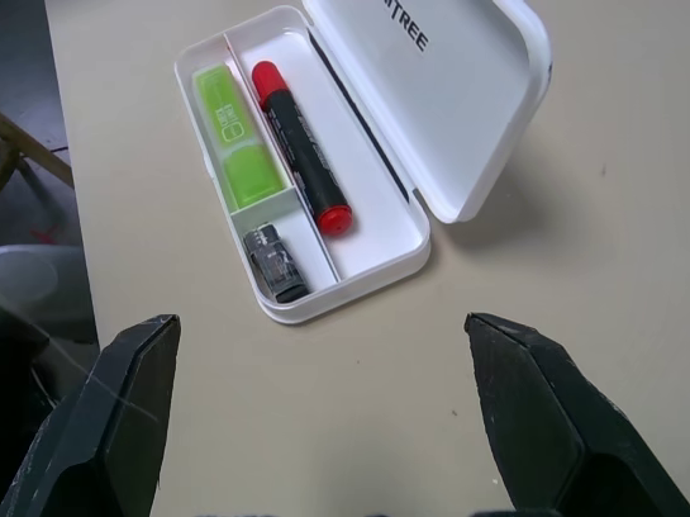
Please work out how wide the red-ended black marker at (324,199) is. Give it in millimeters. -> about 18 mm
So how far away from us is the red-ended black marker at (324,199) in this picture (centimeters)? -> about 23.9 cm
